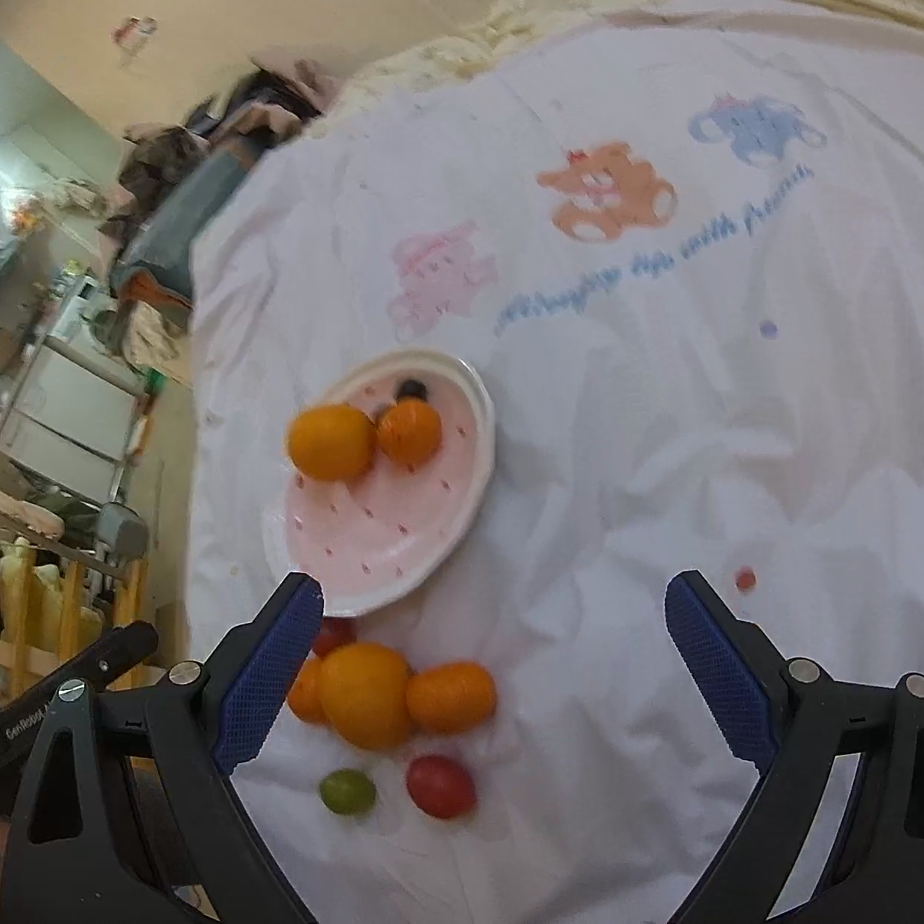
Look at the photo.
- If the dark berry and the mandarin near 450,696 were towed in a line straight toward the camera, would the mandarin near 450,696 be in front?
- yes
- In the picture, if the cartoon animals slid a little to the left, would the sideways gap between the cartoon animals and the red tomato near 441,787 widen?
- no
- For a loop over y counting up from 0 in top-left-origin pixel coordinates, which is reached first, the cartoon animals or the dark berry?
- the cartoon animals
- If I want to set a napkin beside the small orange near 407,431 on the side facing the cartoon animals, which side of the small orange near 407,431 is that in the image, right or left?
- right
- If a grayscale depth render shows close things white and distant things black, which would be whiter, the cartoon animals or the green fruit near 347,793?
- the green fruit
